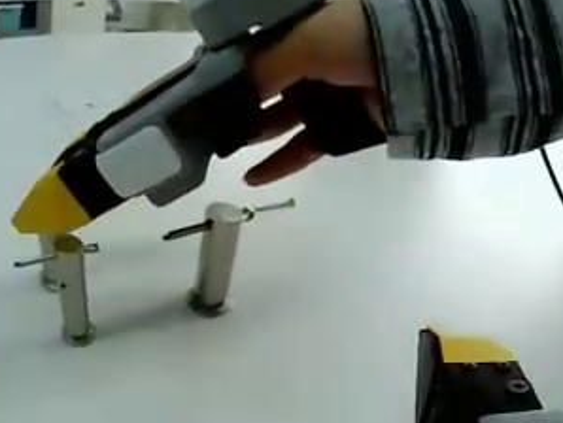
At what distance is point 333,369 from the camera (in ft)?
0.692

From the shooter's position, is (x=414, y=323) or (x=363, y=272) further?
(x=363, y=272)

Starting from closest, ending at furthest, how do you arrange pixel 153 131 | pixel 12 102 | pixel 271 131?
pixel 153 131 < pixel 271 131 < pixel 12 102

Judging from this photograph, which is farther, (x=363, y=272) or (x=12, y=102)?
(x=12, y=102)

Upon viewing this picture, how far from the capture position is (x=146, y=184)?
0.151 metres

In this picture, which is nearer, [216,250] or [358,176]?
[216,250]

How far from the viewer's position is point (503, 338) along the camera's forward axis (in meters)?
0.254

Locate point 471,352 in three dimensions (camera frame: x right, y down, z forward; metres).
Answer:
(0.055, 0.040, 0.098)

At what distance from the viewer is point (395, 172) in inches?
18.33

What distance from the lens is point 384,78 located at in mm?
140

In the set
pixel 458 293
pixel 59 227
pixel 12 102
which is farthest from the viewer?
pixel 12 102

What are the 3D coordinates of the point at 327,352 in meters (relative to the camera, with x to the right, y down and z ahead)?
(0.029, 0.080, 0.220)

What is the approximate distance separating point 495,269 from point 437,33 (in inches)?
10.61

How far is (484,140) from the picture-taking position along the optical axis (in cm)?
15.3

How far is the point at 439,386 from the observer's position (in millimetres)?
87

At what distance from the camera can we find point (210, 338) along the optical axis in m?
0.210

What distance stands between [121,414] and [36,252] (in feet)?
0.427

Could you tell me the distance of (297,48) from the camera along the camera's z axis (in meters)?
0.139

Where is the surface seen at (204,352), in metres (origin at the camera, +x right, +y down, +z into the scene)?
(-0.037, 0.075, 0.201)

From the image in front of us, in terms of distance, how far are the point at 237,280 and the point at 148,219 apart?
0.086m

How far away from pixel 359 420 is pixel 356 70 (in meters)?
0.164

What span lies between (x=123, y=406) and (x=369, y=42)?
186mm

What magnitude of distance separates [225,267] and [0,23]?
4780 millimetres
